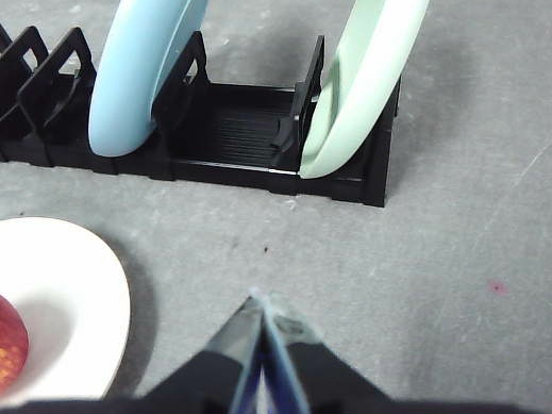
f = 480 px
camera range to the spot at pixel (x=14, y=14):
644 mm.
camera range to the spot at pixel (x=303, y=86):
367 mm.
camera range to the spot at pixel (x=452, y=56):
482 mm.
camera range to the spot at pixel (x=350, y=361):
302 mm.
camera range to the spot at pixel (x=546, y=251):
336 mm.
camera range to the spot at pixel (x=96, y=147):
351 mm.
